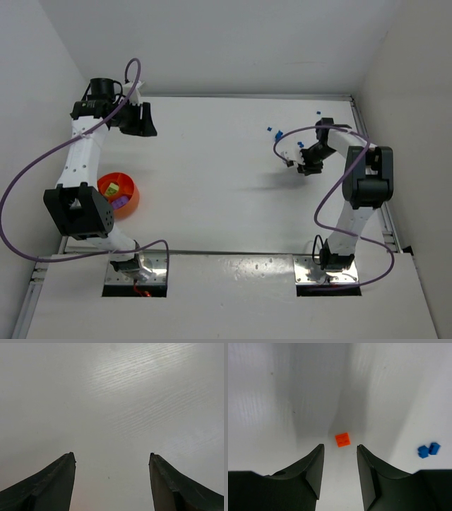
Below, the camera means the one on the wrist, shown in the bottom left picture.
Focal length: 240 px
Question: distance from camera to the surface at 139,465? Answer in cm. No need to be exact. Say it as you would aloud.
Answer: forty centimetres

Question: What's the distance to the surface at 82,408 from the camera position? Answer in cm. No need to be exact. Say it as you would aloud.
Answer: thirty-seven centimetres

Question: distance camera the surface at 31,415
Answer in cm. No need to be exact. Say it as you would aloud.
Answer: thirty-five centimetres

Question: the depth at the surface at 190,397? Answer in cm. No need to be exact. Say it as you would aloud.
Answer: forty centimetres

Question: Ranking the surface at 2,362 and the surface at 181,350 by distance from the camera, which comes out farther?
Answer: the surface at 181,350

